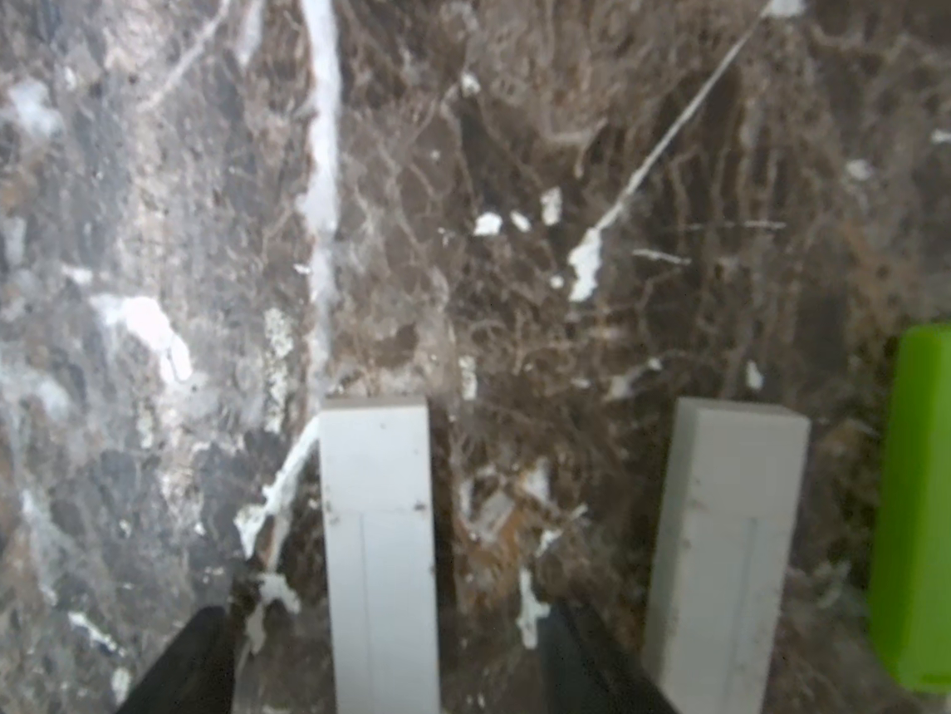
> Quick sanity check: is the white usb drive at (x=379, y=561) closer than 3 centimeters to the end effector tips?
Yes.
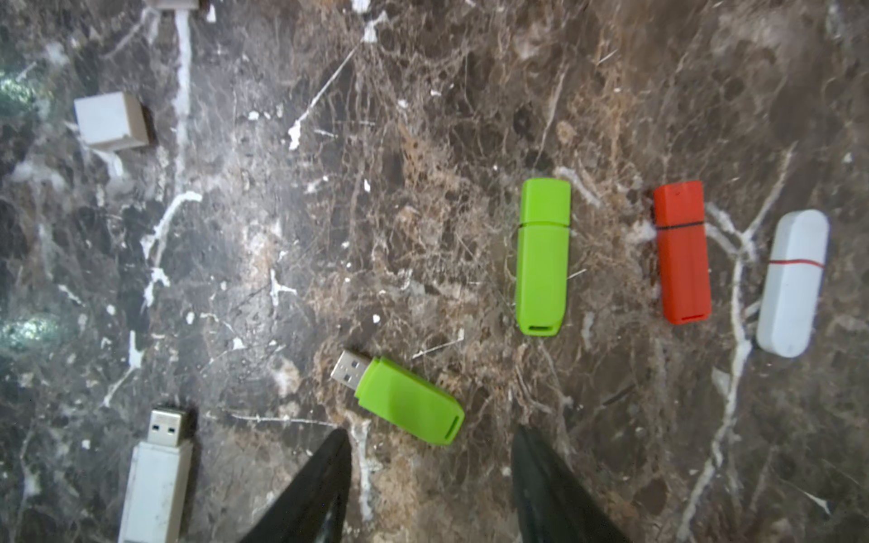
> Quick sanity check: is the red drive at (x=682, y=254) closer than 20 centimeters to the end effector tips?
Yes.
